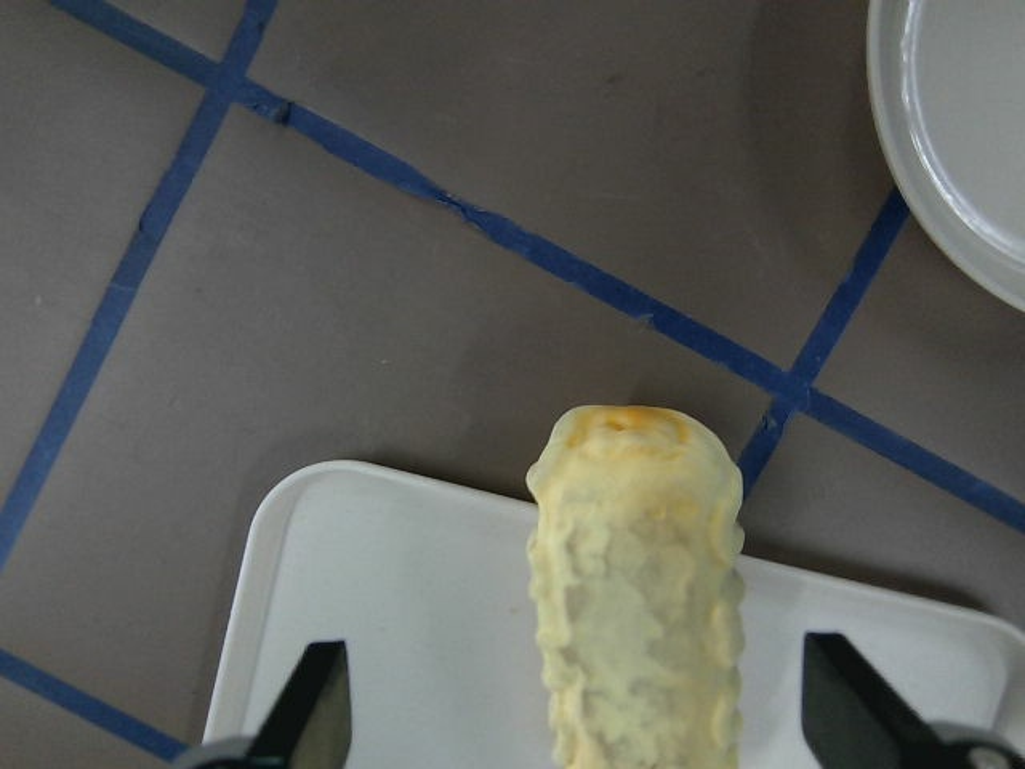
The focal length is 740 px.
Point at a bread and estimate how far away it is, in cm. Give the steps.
Pixel: (635, 484)
Edge pixels: (530, 587), (742, 587)
Apparent size = 742 − 530 = 212 px
True size ≈ 6.6 cm
Depth = focal length × true size / apparent size = 740 × 6.6 / 212 = 23.0 cm
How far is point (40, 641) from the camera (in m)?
0.28
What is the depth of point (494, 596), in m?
0.28
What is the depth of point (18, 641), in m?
0.28
